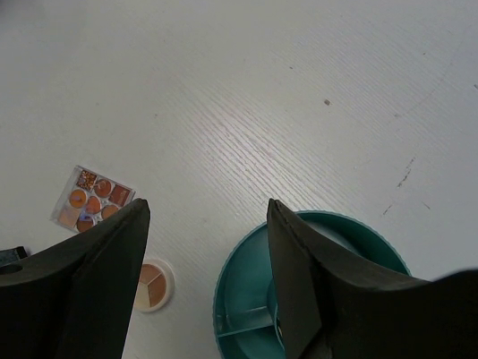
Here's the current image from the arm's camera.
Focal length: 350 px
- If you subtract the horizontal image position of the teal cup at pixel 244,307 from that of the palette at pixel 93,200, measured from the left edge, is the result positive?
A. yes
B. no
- B. no
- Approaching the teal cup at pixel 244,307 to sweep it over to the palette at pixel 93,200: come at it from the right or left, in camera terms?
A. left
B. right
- B. right
